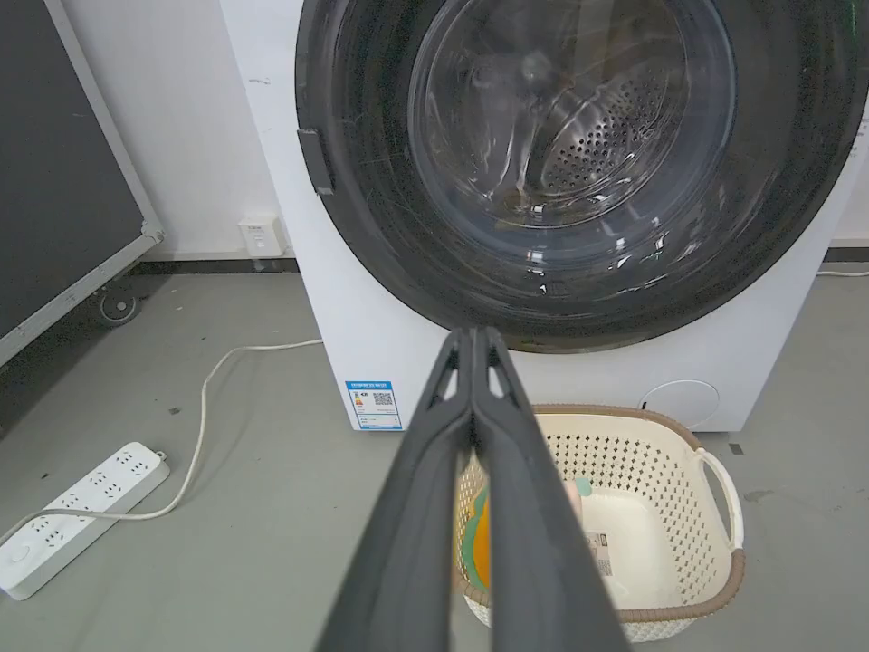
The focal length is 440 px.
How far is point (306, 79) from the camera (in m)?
0.372
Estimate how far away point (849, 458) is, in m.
0.655
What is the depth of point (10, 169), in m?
0.750
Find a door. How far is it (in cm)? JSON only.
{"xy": [362, 210], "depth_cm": 44.7}
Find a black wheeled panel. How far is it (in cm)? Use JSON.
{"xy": [0, 181], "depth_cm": 73.5}
